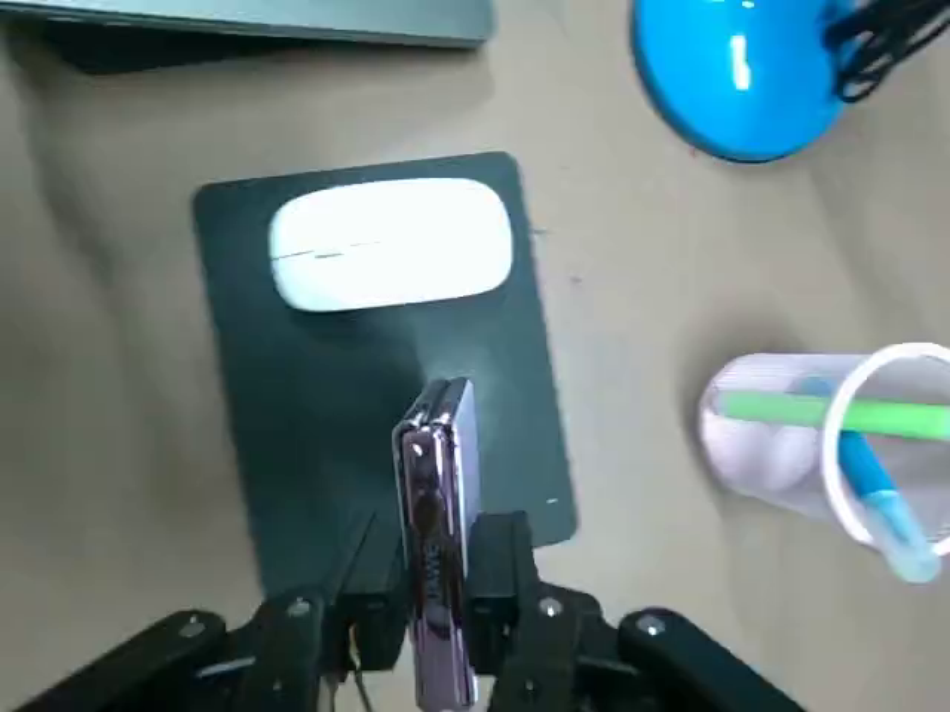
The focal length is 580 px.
**If the robot was trying to centre the blue desk lamp, did its aim overshoot to the right?**
no

**If x increases rightward in the image, is the image x of the white mouse minus the image x of the blue desk lamp negative or positive?**
negative

**If rows were numbered upward starting from the bottom edge, which of the white mouse or the blue desk lamp would be in a higher-numbered row?**
the blue desk lamp

**If the gripper ignored the item closer to the image's top edge, which of the white mouse or the blue desk lamp would it pick?**
the white mouse

